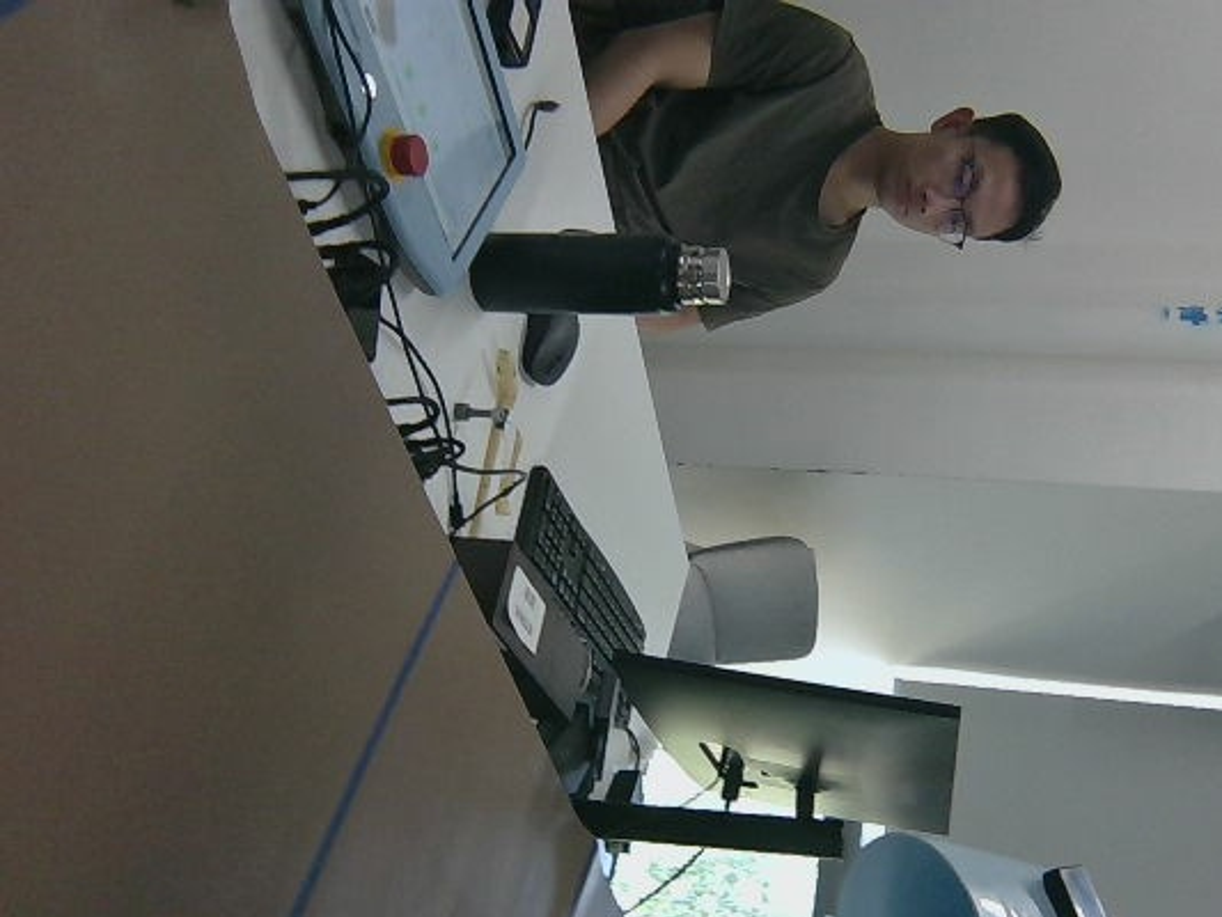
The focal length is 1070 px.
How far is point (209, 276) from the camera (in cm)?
47.9
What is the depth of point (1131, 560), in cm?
239.1
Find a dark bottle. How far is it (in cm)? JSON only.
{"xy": [521, 273], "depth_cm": 94.3}
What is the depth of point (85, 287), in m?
0.411
